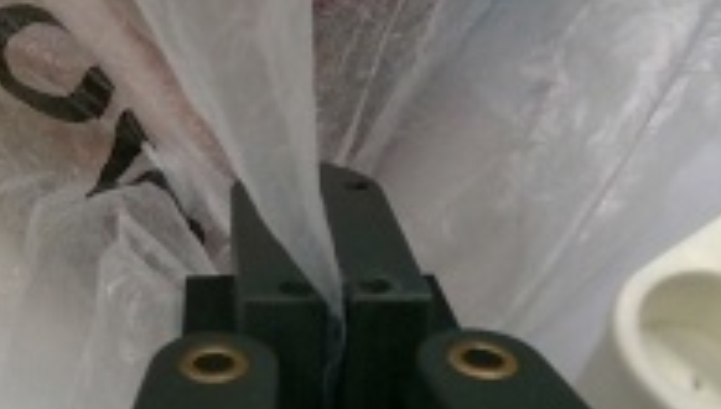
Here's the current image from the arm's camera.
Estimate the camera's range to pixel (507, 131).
The depth is 0.170 meters.
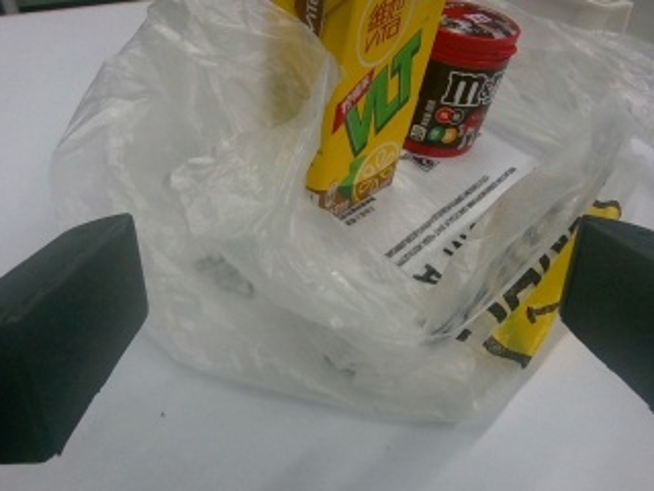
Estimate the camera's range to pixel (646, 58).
The depth is 0.260 meters.
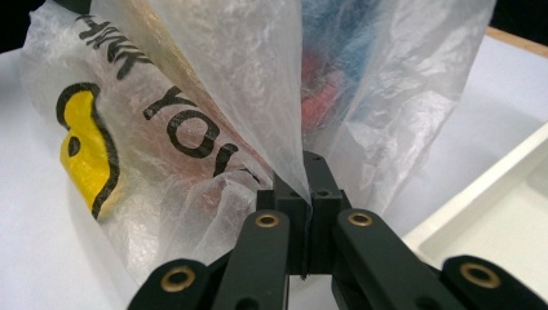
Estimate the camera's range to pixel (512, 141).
The depth is 0.217 meters.
